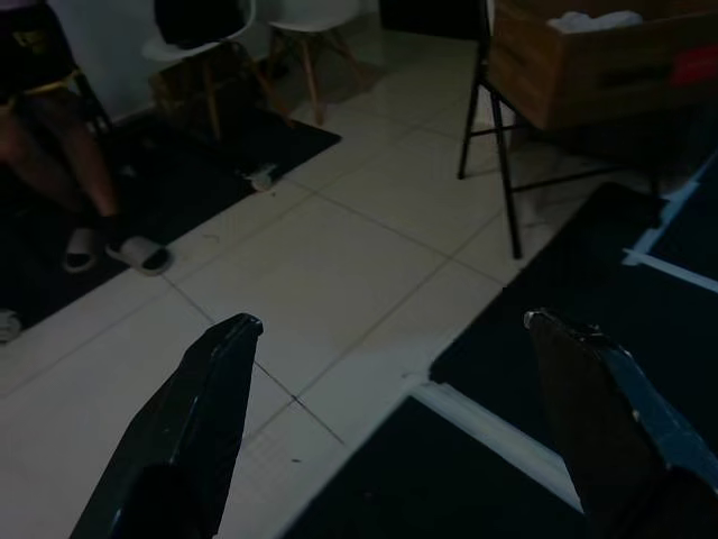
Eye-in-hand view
Question: Measure the surface at (230, 449) to the surface at (185, 438), straight line. Use a full sentence.
Answer: The estimated distance from the surface at (185, 438) to the surface at (230, 449) is 0.018m.

Question: Measure the surface at (513, 43) to the surface at (319, 472), straight line. Use a full sentence.
Answer: The estimated distance from the surface at (319, 472) to the surface at (513, 43) is 0.931m.

Question: Measure the surface at (632, 249) to the surface at (58, 84), straight line. Use a full sentence.
Answer: The estimated distance from the surface at (58, 84) to the surface at (632, 249) is 1.519m.

Question: Going by depth from the camera, is the surface at (185, 438) the nearer one relative to the surface at (58, 84)?
Answer: yes

Question: Give me the depth of the surface at (469, 313). Use a full sentence.
Answer: The distance from the camera to the surface at (469, 313) comes out to 1.084m.

